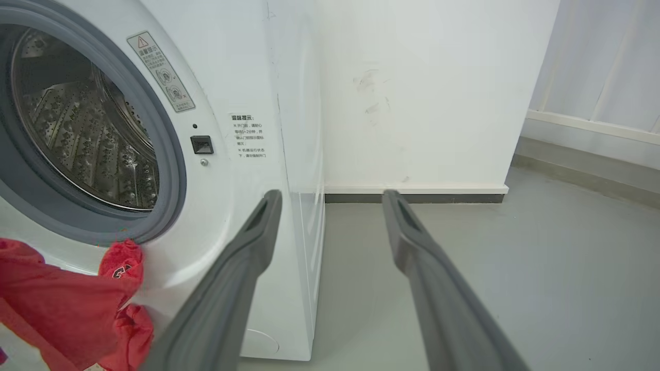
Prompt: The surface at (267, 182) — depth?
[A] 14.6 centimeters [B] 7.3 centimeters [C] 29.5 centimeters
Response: [C] 29.5 centimeters

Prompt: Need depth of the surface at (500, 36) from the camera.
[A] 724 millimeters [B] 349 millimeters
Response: [A] 724 millimeters

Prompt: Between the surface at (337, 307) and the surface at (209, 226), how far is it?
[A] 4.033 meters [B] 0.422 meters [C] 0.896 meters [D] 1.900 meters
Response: [B] 0.422 meters

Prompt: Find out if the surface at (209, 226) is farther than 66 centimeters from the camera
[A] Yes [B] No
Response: [B] No

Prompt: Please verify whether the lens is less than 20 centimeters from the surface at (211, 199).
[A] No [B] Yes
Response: [A] No

